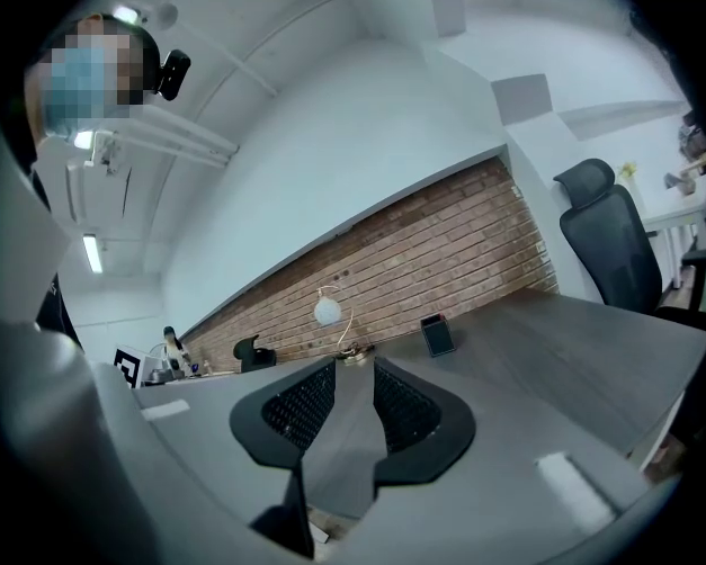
the pen holder at [437, 335] depth estimate (cm) = 51.8
the spot at [410, 284] observed depth (cm) = 85.4
depth of the spot at [365, 232] (cm) = 93.0
the spot at [410, 284] → the pen holder at [437, 335] length (cm) = 37.7
the spot at [418, 289] distance to camera (cm) = 84.0
the spot at [484, 236] camera range (cm) = 68.9
distance from camera to the spot at [355, 150] (cm) = 77.9
farthest of the spot at [270, 203] and the spot at [391, 260] = spot at [270, 203]
